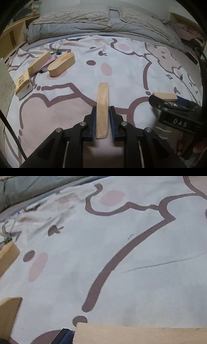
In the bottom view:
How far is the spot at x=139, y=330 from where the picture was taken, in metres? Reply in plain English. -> Seen from the camera, the spot at x=139, y=330 lies at a depth of 0.093 metres.
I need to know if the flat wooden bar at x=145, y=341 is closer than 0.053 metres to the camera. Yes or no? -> no
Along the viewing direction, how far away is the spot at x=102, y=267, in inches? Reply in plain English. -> The distance between the lens and the spot at x=102, y=267 is 6.3 inches.
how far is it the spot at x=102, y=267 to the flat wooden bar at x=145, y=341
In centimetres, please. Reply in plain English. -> The direct distance between the spot at x=102, y=267 and the flat wooden bar at x=145, y=341 works out to 8.9 centimetres.
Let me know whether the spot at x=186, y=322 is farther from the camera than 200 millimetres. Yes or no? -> no
